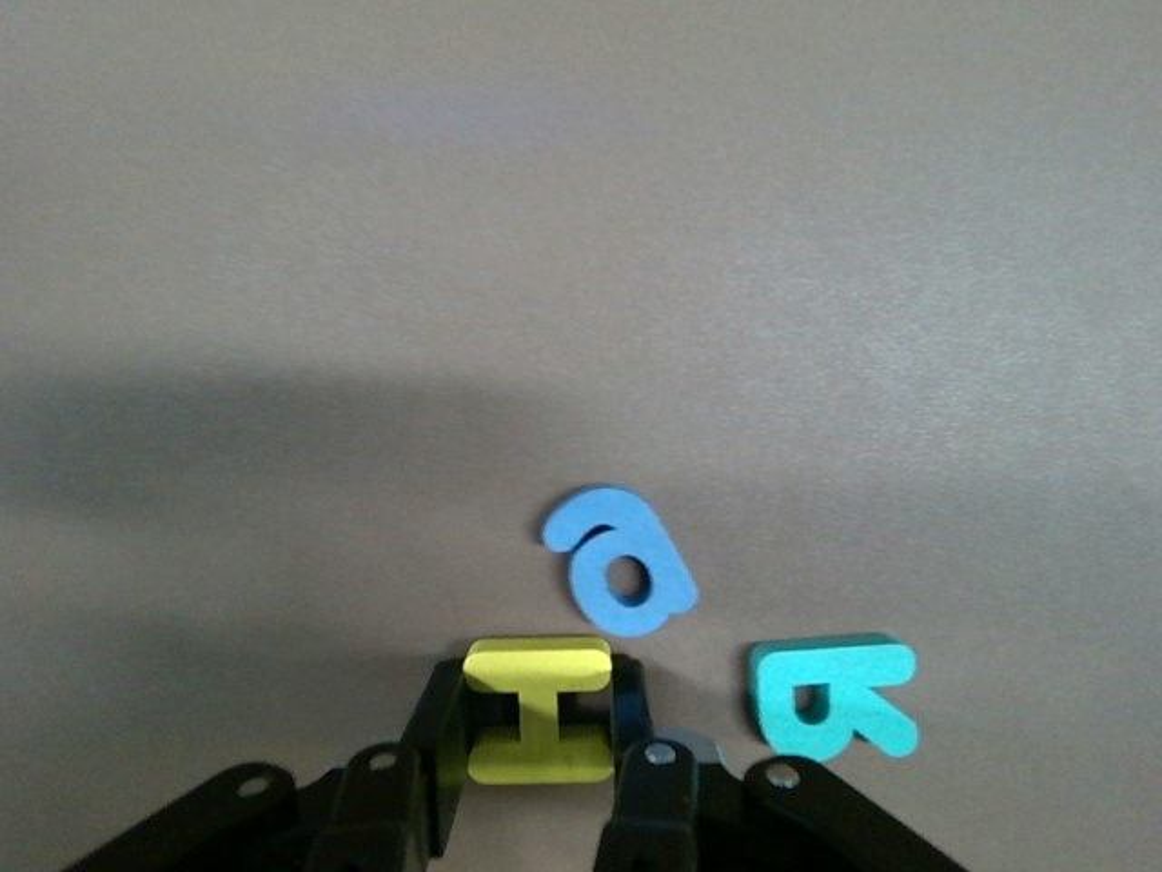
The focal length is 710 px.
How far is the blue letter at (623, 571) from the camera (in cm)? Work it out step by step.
Actual size ≈ 3.5 cm
Edges: (578, 491), (656, 630)
Size in pixels = sqrt((656 - 578)^2 + (630 - 491)^2) = 159 px
Distance from the camera = focal length * actual size / size in pixels = 710 * 3.5 / 159 = 15.6 cm
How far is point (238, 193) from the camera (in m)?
0.15
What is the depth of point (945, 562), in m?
0.16
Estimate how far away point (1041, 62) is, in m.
0.15
